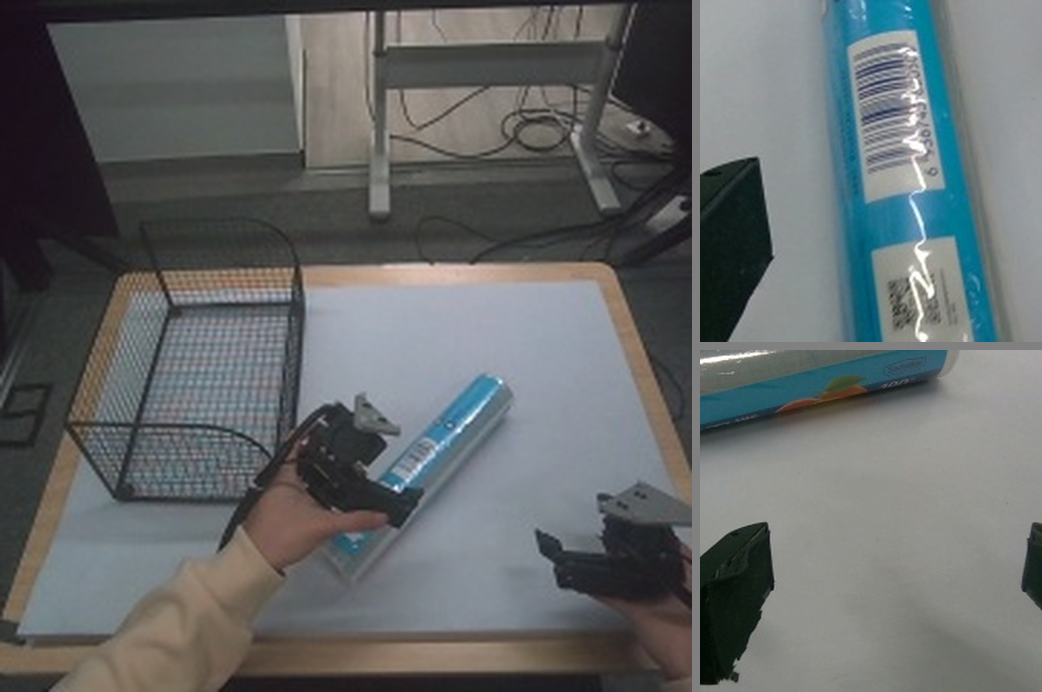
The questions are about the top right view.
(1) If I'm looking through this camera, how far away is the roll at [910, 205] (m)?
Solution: 0.140 metres.
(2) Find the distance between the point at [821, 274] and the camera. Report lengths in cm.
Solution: 18.5 centimetres.
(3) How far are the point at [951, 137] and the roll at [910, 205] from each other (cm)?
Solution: 2.8 centimetres.
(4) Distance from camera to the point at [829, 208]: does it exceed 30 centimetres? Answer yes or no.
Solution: No.
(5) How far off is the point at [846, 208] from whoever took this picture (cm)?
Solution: 15.2 centimetres.
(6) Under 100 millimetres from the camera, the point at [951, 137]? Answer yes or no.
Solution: No.
